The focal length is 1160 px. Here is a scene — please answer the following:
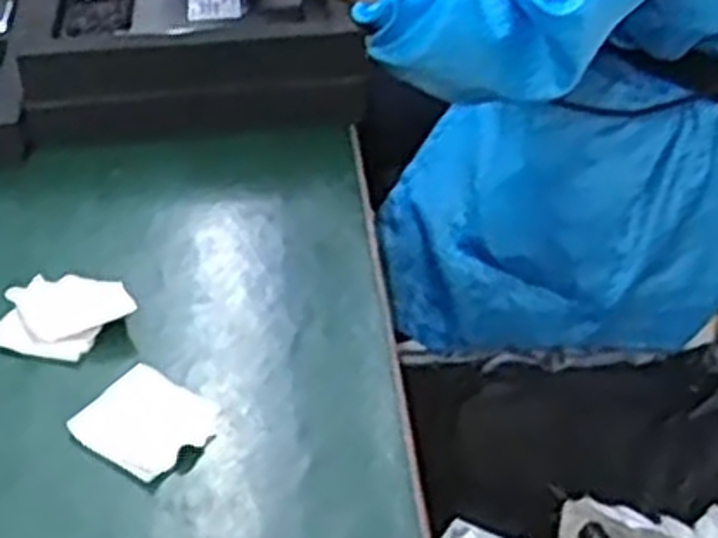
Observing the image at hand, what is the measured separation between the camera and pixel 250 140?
2.360 ft

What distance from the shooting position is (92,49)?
703 millimetres

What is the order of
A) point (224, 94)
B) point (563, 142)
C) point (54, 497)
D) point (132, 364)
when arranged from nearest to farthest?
point (54, 497) < point (132, 364) < point (224, 94) < point (563, 142)

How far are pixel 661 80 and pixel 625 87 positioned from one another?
3.0 centimetres

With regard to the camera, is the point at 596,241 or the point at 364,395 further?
the point at 596,241

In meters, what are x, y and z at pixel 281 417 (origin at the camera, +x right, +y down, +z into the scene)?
(-0.036, 0.068, 0.539)

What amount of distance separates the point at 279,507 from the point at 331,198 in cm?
22.0

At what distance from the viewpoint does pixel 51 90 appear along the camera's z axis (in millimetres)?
702

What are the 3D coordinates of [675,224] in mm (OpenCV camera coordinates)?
(248, -37, 951)

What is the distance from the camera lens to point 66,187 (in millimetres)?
690

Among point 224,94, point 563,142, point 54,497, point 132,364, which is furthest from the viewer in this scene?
point 563,142

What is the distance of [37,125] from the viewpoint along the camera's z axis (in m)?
0.71

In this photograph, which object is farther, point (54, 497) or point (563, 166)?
point (563, 166)

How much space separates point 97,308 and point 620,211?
492 mm

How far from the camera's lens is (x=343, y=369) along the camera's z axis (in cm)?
55.9

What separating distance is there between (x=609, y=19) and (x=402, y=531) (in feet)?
1.12

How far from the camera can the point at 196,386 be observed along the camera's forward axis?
0.56 m

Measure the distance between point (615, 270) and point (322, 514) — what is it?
0.51 m

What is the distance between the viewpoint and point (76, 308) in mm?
582

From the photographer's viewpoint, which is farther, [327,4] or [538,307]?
[538,307]

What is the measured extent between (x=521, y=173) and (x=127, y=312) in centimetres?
45.8

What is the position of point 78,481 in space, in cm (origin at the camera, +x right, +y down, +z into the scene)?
(-12.4, 9.4, 51.2)

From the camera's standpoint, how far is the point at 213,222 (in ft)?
2.17
